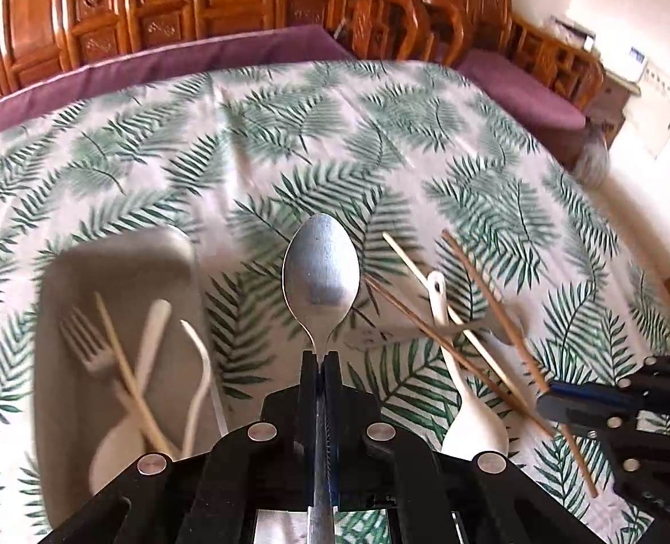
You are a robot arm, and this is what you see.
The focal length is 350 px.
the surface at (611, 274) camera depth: 35.2 centimetres
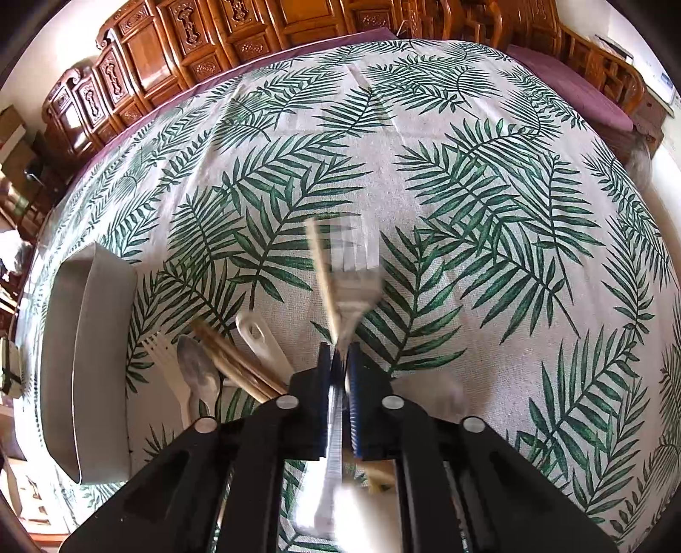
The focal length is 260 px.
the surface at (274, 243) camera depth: 17.3 centimetres
